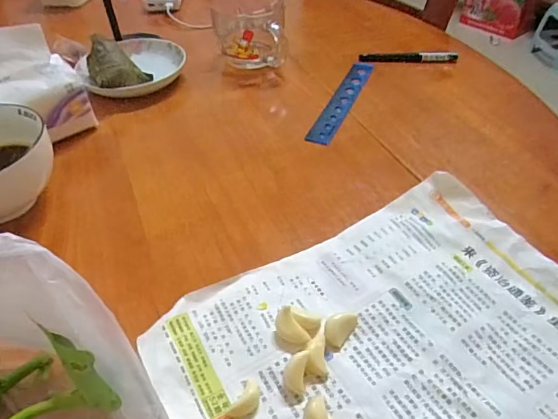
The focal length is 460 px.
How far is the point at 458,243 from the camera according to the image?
416 millimetres

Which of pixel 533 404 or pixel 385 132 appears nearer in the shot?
pixel 533 404

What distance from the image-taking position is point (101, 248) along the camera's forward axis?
1.444 feet

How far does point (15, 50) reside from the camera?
0.533 metres

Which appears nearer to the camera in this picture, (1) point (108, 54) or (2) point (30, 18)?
(1) point (108, 54)

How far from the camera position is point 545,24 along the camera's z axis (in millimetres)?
2408

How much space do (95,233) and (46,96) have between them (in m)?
0.196

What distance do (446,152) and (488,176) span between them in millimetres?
54

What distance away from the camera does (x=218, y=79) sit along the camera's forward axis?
70.2 cm

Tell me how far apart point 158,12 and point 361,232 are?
0.678 metres

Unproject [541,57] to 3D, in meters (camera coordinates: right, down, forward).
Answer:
(1.366, -0.789, 2.398)

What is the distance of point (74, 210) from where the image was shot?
1.593 feet

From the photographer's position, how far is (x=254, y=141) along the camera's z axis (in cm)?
56.2

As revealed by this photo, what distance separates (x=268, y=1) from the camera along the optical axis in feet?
2.480

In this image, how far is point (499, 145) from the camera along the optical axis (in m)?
0.533

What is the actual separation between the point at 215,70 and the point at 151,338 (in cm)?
49.8

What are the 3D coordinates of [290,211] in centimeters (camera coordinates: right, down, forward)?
(1.2, 0.2, 46.9)

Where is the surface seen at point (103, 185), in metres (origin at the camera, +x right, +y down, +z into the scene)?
(-0.195, -0.026, 0.513)

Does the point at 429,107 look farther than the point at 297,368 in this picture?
Yes

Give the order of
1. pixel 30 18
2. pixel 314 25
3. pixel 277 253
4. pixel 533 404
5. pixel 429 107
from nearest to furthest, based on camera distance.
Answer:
1. pixel 533 404
2. pixel 277 253
3. pixel 429 107
4. pixel 314 25
5. pixel 30 18

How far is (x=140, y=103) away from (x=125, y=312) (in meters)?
0.364

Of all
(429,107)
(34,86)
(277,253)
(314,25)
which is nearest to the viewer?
(277,253)

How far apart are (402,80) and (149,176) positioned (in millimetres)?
378
